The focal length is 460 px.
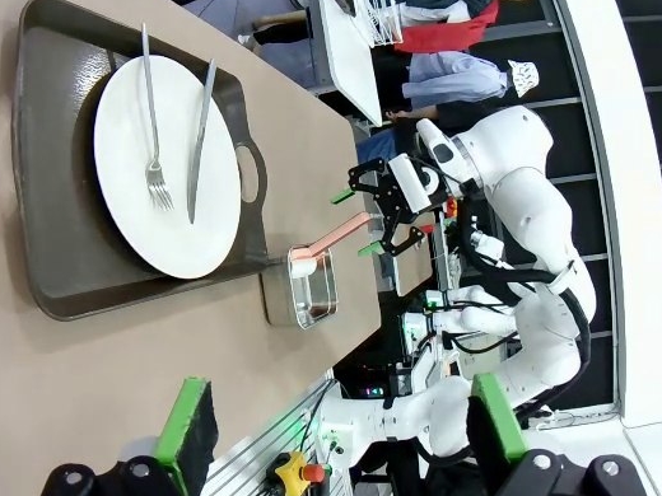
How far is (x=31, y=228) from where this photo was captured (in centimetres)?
32.3

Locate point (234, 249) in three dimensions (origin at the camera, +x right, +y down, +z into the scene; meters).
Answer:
(-0.130, 0.002, 0.619)

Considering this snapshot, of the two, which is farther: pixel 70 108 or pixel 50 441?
pixel 70 108

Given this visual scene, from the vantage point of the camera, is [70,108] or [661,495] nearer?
[70,108]

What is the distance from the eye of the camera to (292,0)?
3.34m

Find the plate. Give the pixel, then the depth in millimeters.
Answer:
(127, 220), 414 millimeters

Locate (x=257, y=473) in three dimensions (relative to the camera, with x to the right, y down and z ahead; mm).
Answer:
(-147, 448, 837)

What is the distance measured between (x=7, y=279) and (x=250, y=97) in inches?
20.55

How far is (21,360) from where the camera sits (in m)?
0.30

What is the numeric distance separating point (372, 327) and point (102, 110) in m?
0.93

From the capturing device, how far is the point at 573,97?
4.08m

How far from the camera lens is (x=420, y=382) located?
2.31 m

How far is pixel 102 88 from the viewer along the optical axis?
0.41m

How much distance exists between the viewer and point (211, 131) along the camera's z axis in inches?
22.42

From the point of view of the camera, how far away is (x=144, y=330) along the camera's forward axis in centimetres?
44.0

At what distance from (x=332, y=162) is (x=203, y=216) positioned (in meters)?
0.58

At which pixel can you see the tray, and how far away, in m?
[51,201], 0.346 m

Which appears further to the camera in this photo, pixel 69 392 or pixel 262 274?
pixel 262 274

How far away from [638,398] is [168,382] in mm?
5092
